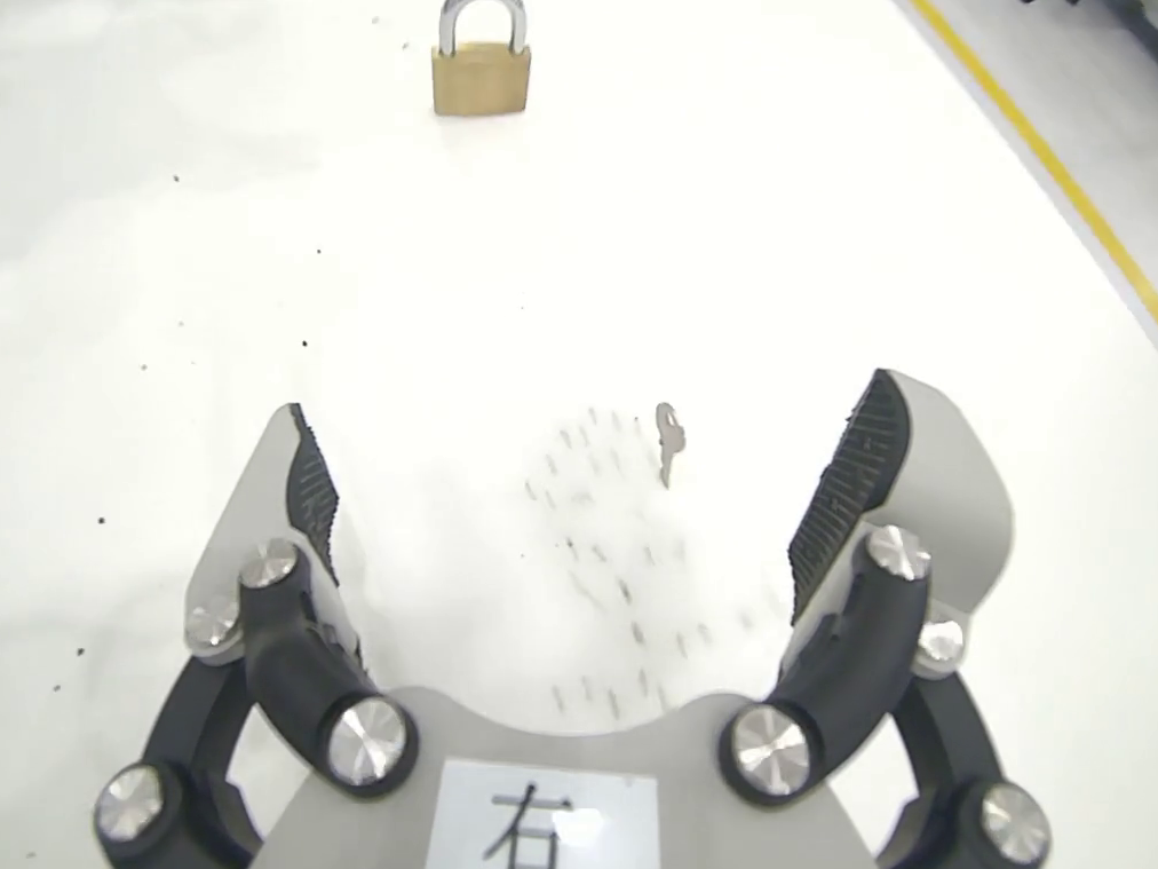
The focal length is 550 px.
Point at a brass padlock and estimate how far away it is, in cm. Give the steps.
Location: (483, 64)
Opposite edges: (431, 49), (529, 44)
Apparent size = √((529 - 431)² + (49 - 44)²) = 98 px
Actual size ≈ 4.3 cm
Distance from the camera = focal length × actual size / apparent size = 550 × 4.3 / 98 = 24.1 cm
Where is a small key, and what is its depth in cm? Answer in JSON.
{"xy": [665, 440], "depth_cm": 21.9}
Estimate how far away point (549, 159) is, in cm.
26.3
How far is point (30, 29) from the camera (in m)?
0.25
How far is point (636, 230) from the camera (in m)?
0.26
